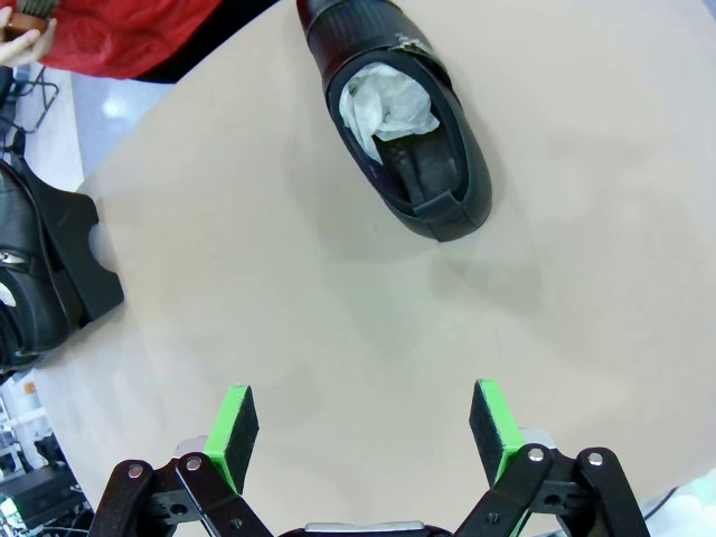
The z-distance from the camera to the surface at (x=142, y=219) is 17.5 in.
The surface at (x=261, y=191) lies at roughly 14.8 in from the camera.
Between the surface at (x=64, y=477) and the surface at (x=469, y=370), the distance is 115.4 in.
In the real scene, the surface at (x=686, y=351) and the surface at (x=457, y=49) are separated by 12.4 in, point to point.
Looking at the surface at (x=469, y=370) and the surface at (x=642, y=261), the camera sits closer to the surface at (x=642, y=261).
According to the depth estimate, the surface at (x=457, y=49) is 11.5 in from the camera.
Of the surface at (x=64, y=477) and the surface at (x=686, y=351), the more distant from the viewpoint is the surface at (x=64, y=477).
